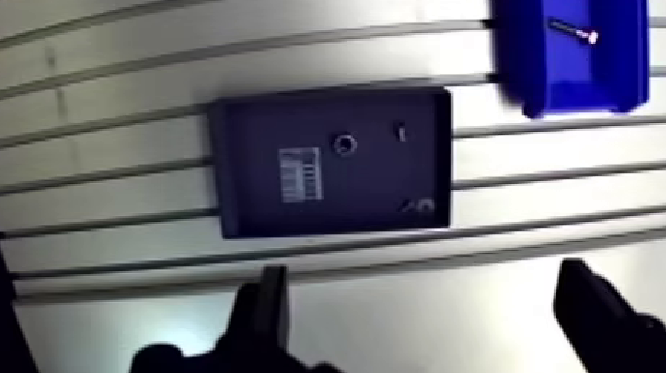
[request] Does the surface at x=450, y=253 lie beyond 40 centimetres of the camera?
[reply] yes
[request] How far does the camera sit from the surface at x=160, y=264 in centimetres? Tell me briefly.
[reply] 54.9 centimetres or so.
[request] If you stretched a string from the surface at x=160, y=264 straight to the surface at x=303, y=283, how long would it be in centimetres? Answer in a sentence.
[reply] The distance is about 14.9 centimetres.
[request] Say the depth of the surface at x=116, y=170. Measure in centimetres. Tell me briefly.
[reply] 51.7 centimetres from the camera.
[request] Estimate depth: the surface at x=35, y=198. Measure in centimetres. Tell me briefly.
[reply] Estimated at 52.0 centimetres.
